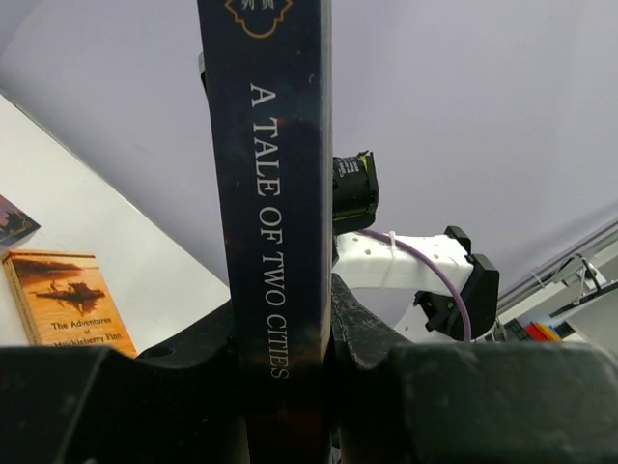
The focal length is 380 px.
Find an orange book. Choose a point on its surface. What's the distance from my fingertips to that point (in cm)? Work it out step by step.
Where the fingertips would meet: at (296, 278), depth: about 14.9 cm
Orange book: at (68, 308), depth: about 44.0 cm
Ahead = object depth - fingertip depth = 44.0 - 14.9 = 29.1 cm
Right of the fingertips: about -28.1 cm
Down from the fingertips: about 6.8 cm
Total distance = sqrt(ahead^2 + right^2 + down^2) = sqrt(29.1^2 + (-28.1)^2 + 6.8^2) = 41.0 cm
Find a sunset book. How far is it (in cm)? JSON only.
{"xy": [17, 226], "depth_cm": 44.4}
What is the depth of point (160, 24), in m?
0.63
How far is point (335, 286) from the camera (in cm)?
12.3
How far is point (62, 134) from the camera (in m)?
0.70
